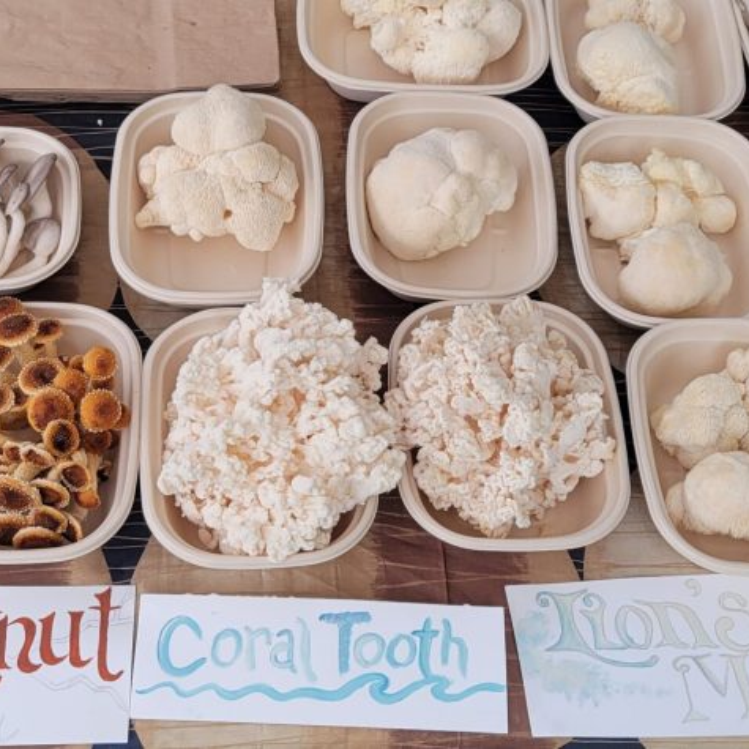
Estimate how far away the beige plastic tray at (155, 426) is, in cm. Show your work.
Edge pixels: (238, 308), (238, 570)
Actual size ≈ 15.5 cm
Size in pixels = 570 - 308 = 262 px
Focal length ≈ 880 px
Depth = focal length * actual size / size in pixels = 880 * 15.5 / 262 = 52.1 cm
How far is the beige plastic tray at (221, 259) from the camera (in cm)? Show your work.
Edge pixels: (108, 201), (325, 201)
Actual size ≈ 15.3 cm
Size in pixels = 325 - 108 = 217 px
Depth = focal length * actual size / size in pixels = 880 * 15.3 / 217 = 62.0 cm
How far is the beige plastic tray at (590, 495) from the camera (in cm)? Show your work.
Edge pixels: (508, 299), (508, 553)
Actual size ≈ 15.9 cm
Size in pixels = 553 - 299 = 254 px
Depth = focal length * actual size / size in pixels = 880 * 15.9 / 254 = 55.1 cm
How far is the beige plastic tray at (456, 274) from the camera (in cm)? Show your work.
Edge pixels: (345, 195), (556, 195)
Actual size ≈ 15.7 cm
Size in pixels = 556 - 345 = 211 px
Depth = focal length * actual size / size in pixels = 880 * 15.7 / 211 = 65.5 cm
